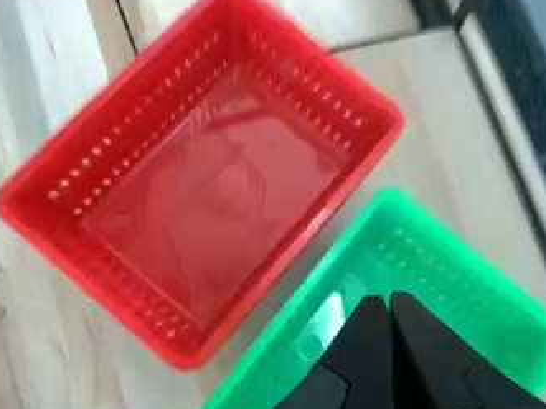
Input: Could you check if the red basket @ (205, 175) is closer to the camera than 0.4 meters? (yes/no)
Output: yes
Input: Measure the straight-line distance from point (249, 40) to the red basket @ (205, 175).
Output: 8.2 centimeters
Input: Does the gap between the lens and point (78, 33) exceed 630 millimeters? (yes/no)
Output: no
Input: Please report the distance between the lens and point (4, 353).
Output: 32.8 centimeters
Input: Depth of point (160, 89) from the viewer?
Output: 29.7 centimeters
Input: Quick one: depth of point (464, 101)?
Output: 33.4 centimeters
